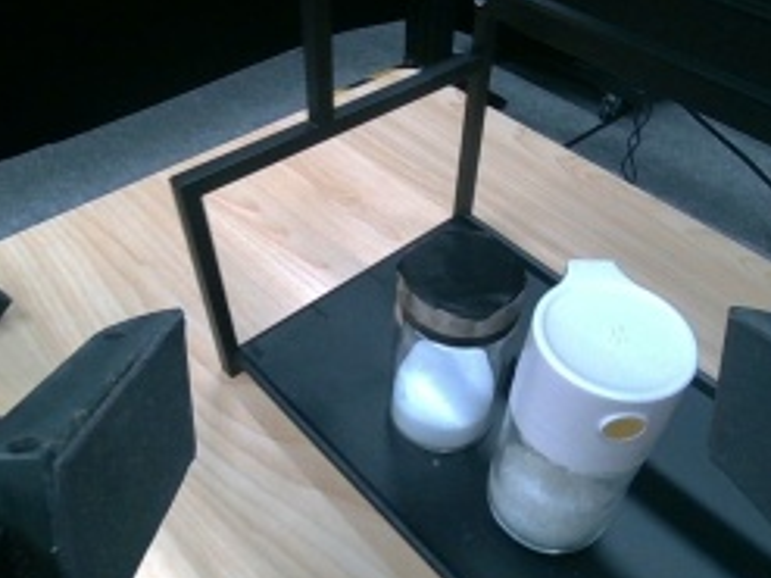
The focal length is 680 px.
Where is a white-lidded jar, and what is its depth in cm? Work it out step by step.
Position in the image: (610, 354)
Edges: (517, 376), (652, 449)
Size in pixels = √((652 − 517)² + (449 − 376)²) = 153 px
True size ≈ 5.5 cm
Distance from the camera = focal length × true size / size in pixels = 680 × 5.5 / 153 = 24.4 cm
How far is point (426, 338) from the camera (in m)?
0.30
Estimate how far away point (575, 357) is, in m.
0.24
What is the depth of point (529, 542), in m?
0.31
